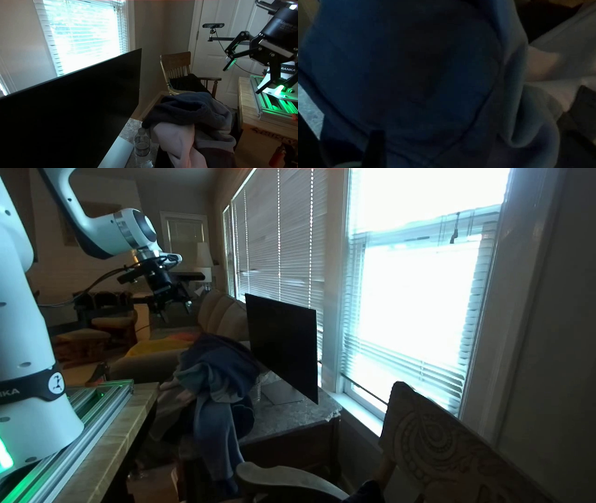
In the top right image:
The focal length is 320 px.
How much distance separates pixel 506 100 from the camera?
0.973 ft

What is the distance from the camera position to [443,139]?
0.827 ft

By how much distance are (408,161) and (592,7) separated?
1.137ft

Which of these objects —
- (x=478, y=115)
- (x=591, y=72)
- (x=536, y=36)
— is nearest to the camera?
(x=478, y=115)

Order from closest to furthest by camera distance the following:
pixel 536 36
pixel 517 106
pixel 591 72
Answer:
pixel 517 106 < pixel 591 72 < pixel 536 36

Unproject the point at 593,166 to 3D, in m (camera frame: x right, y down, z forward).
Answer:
(0.058, 0.033, 0.135)

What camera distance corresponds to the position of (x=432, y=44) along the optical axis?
276 mm

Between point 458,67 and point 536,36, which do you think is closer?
point 458,67

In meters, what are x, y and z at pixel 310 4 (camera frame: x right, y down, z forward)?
(-0.533, -0.311, 1.234)

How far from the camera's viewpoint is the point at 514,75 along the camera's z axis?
297 millimetres

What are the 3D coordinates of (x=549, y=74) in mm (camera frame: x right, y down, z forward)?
(124, -11, 415)

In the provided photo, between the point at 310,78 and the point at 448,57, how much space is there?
12.9 cm

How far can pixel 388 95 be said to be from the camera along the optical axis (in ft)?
0.864

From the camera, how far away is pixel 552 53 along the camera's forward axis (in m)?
0.430

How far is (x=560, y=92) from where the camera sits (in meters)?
0.340

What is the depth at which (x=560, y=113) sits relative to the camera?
1.089ft

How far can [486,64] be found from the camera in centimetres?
27.3

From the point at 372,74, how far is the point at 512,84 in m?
0.124

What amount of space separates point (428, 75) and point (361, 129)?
73 millimetres

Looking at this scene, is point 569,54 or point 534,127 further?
point 569,54

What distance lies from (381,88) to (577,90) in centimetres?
21.1

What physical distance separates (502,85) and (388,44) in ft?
0.334

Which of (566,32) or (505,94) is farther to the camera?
(566,32)
